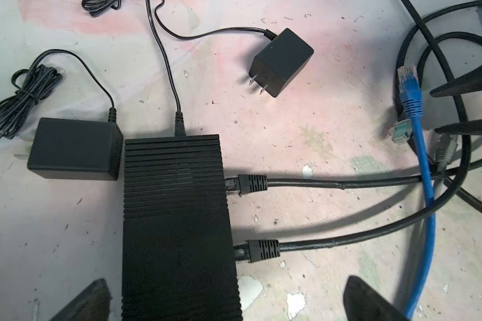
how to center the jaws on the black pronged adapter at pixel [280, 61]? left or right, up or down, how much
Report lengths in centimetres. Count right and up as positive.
+5.2, +5.8

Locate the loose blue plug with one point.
[409, 80]

